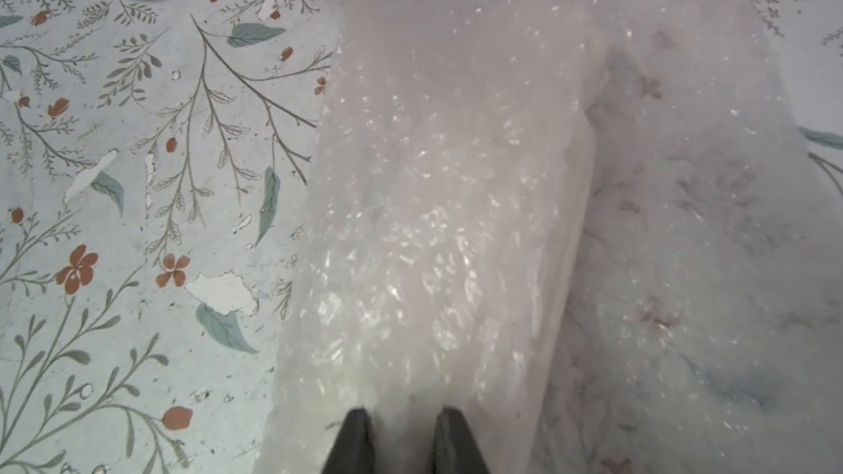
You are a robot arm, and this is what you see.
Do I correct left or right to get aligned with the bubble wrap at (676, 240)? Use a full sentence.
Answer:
From the hand's current position, the bubble wrap at (676, 240) is to the right.
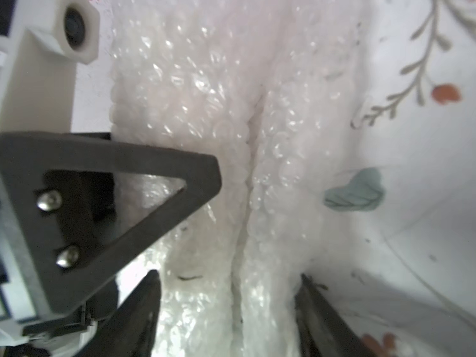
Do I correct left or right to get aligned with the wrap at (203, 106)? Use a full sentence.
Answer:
From the hand's current position, the wrap at (203, 106) is to the left.
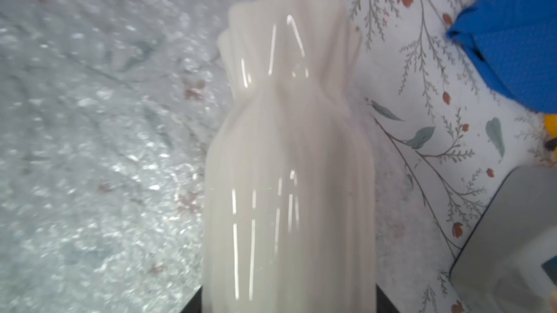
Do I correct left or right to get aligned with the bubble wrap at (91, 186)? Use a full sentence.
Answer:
From the hand's current position, the bubble wrap at (91, 186) is to the left.
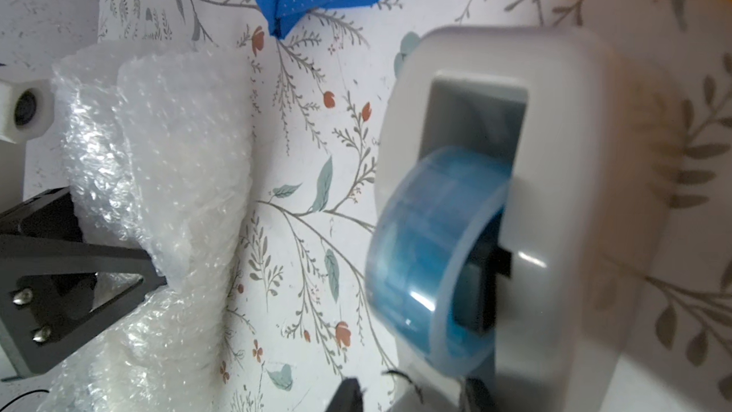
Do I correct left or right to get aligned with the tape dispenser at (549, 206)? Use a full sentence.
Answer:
From the hand's current position, the tape dispenser at (549, 206) is to the right.
